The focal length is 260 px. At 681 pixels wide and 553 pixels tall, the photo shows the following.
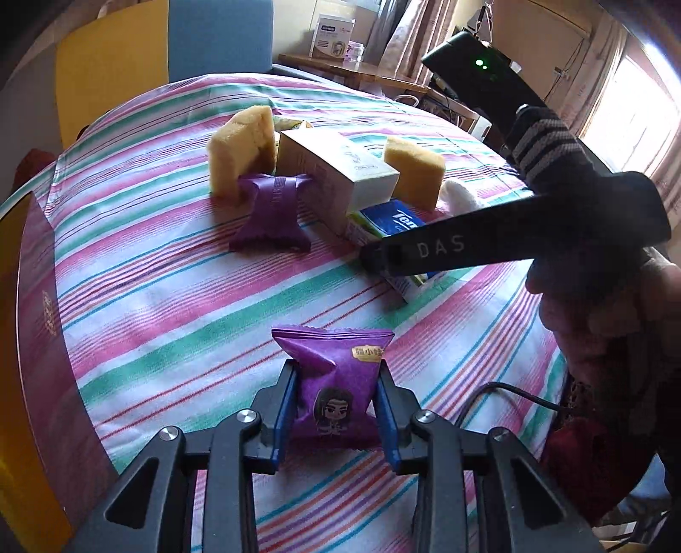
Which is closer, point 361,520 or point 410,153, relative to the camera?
point 361,520

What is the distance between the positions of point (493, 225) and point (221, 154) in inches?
7.61

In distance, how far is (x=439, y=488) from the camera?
0.046 meters

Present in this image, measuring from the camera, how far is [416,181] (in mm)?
243

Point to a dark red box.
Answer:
(38, 340)

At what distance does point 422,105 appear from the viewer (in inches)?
53.32

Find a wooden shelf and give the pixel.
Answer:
(361, 72)

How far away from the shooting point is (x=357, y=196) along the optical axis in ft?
0.597

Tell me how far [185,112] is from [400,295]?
379 mm

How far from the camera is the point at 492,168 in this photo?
430 millimetres

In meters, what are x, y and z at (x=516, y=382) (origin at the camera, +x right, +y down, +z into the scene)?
(0.145, 0.068, 0.163)

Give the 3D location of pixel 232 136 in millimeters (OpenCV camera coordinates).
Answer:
(-79, -124, 164)

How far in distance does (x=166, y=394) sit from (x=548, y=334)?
1.056 ft

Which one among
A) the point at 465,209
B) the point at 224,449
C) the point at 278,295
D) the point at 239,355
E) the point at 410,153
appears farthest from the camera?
the point at 465,209

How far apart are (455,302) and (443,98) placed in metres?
1.711

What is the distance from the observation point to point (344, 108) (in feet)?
1.320

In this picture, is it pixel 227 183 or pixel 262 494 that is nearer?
pixel 262 494

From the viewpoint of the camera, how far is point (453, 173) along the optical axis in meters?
0.342

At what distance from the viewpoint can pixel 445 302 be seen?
7.38 inches
